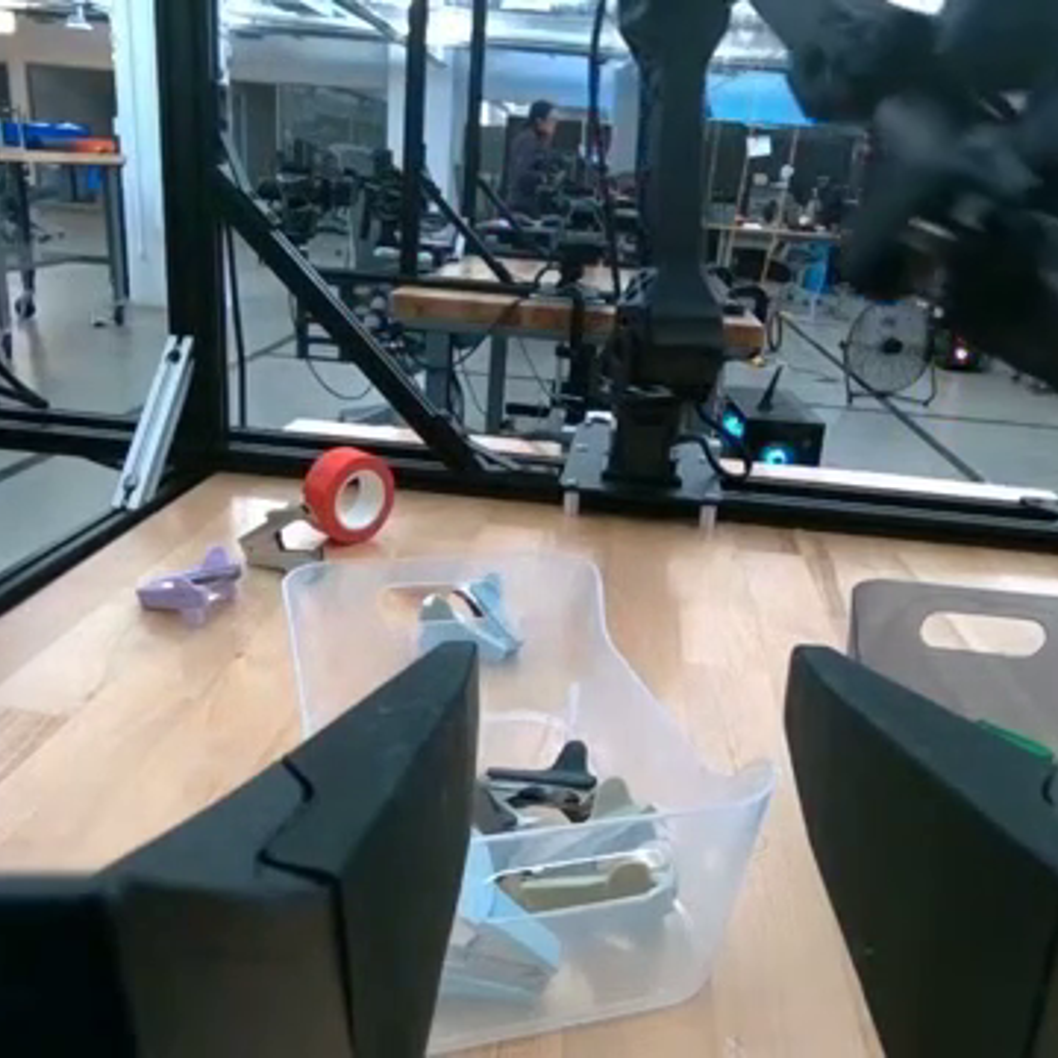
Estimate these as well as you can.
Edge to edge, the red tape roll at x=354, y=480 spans 2.5 inches.
